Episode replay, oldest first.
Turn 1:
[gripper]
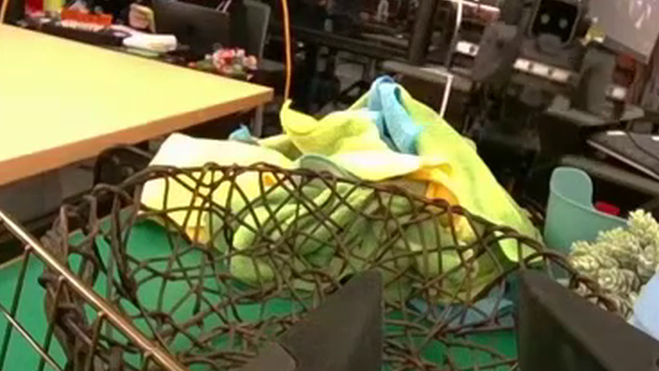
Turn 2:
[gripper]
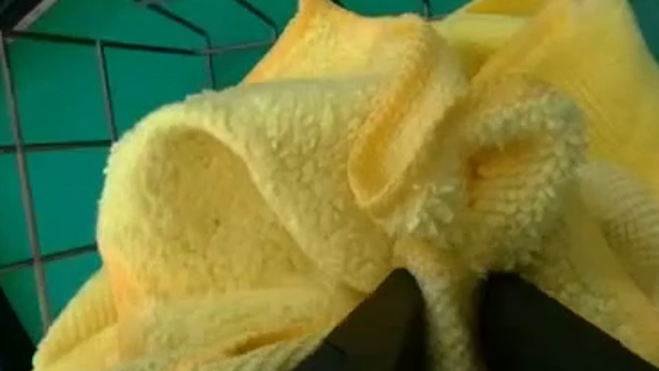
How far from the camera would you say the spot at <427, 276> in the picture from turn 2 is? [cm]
8.6
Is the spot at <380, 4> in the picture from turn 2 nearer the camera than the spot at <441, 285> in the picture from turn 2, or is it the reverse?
spot at <441, 285> in the picture from turn 2
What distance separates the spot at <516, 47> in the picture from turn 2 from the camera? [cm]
10.1
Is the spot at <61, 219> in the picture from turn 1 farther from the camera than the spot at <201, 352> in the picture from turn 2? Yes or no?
Yes
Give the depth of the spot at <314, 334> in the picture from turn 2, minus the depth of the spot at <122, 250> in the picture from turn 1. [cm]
-27.6
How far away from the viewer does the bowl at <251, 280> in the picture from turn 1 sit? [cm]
46.6
